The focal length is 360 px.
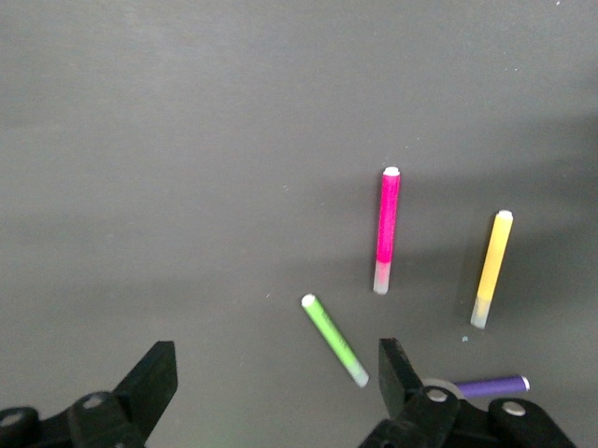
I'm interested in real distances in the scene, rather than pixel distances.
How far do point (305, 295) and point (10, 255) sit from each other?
31.5 cm

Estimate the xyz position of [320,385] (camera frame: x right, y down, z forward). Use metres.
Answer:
(0.023, 0.192, 0.438)

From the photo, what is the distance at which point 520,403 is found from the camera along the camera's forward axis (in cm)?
9.7

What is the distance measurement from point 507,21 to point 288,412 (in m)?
0.47

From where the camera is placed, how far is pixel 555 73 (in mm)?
322

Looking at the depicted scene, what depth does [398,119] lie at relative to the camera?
0.34 metres

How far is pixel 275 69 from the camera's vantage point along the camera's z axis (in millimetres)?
321

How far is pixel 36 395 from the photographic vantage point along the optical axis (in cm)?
44.1

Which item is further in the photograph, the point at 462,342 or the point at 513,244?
the point at 462,342

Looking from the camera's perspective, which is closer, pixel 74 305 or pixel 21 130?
pixel 21 130

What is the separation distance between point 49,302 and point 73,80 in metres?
0.24

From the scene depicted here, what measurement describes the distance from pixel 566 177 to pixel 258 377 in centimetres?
39.7

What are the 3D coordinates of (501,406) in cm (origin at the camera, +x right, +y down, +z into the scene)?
(5.5, 4.9, 9.9)

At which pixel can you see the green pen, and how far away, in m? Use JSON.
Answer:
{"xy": [334, 340], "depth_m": 0.404}

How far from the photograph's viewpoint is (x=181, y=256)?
38.1 centimetres

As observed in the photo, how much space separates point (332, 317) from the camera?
0.41 metres

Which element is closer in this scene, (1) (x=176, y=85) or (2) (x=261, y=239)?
(1) (x=176, y=85)

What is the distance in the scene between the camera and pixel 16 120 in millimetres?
335
